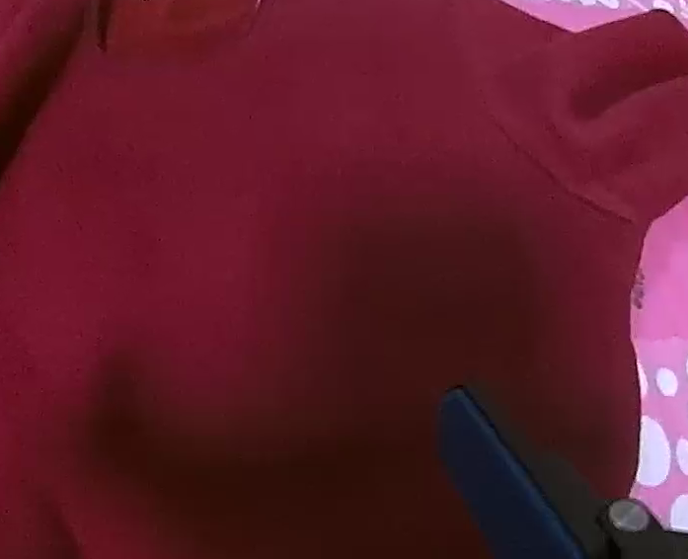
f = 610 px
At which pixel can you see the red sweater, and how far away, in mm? (211, 227), 204 mm
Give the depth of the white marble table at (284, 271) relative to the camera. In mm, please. I don't see any white marble table in this image.
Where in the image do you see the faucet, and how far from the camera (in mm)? This photo doesn't show any faucet.
